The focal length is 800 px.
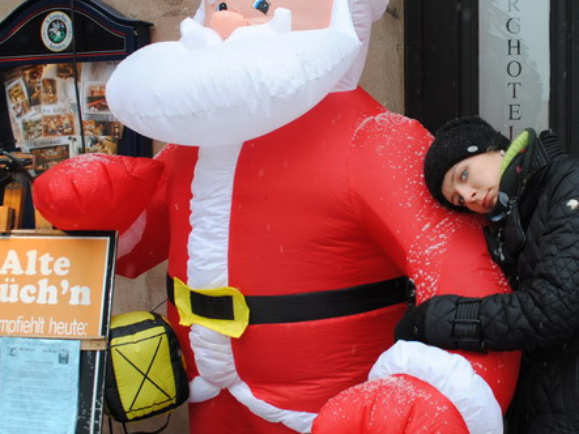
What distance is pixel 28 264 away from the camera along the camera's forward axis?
2.40 metres

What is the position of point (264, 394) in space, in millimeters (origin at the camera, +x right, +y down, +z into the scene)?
(-64, 472, 2141)

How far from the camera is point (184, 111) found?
6.45 ft

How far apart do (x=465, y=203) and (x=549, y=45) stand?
140 centimetres

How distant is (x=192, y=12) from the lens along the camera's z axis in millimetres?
3276

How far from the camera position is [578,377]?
1.88 meters

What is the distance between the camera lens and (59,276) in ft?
7.71

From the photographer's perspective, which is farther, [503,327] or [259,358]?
[259,358]

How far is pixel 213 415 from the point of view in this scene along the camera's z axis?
2.31 metres

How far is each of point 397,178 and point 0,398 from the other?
1276mm

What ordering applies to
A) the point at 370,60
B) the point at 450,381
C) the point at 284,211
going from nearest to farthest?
the point at 450,381, the point at 284,211, the point at 370,60

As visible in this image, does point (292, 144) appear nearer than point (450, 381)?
No

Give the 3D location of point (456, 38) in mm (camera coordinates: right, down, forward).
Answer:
(672, -717, 3151)

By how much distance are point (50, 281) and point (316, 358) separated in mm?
815

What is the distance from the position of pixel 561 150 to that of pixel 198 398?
4.01 feet

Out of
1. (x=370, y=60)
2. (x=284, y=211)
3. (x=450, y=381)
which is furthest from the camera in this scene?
(x=370, y=60)

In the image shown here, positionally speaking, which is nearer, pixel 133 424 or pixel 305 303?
pixel 305 303

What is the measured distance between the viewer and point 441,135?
1.98 m

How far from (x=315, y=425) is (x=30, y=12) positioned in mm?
2424

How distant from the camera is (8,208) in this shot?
8.16 ft

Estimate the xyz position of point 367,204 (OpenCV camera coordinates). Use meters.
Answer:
(0.20, -0.03, 2.03)

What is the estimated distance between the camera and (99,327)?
7.41ft

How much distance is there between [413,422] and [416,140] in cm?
78
